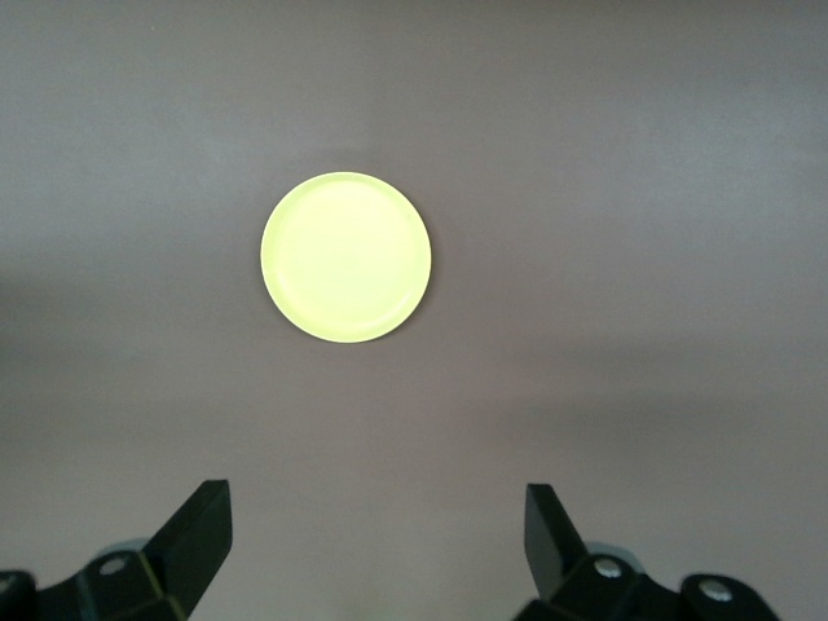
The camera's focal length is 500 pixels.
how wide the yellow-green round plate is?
18.5cm
